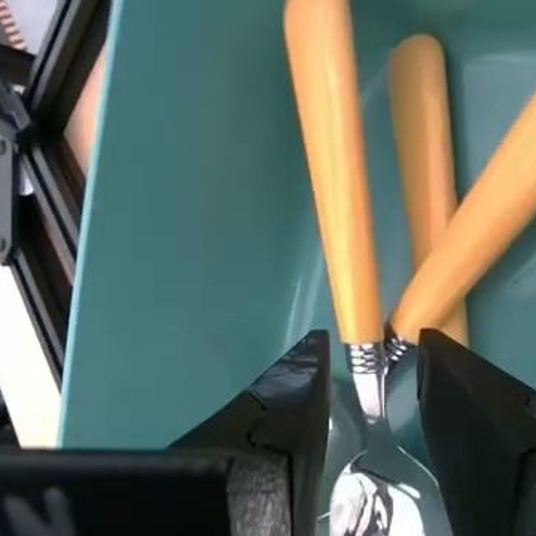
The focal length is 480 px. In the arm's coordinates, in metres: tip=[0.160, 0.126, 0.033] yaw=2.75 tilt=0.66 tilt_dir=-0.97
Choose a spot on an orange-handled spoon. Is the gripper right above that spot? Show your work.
Orange-handled spoon: pixel (328, 179)
Going straight down, the gripper lands at: (439, 332)
Gap right in the picture ≈ -0.014 m
Gap up in the picture ≈ 0.042 m
Picture right, in the arm's axes = (cos(yaw), sin(yaw)) = (cos(2.75), sin(2.75)) = (-0.924, 0.382)
Picture up, in the arm's axes = (-sin(yaw), cos(yaw)) = (-0.382, -0.924)
Move = gap right · picture right + gap up · picture up = -0.014 · (-0.924, 0.382) + 0.042 · (-0.382, -0.924) = (-0.003, -0.044) m
Target = tip + move = (0.160, 0.126) + (-0.003, -0.044) = (0.157, 0.082) m
Length of the move = √((-0.003)² + (-0.044)²) = 0.044 m
Lined up (within 0.02 m)? 0.044 ≥ 0.02, so no
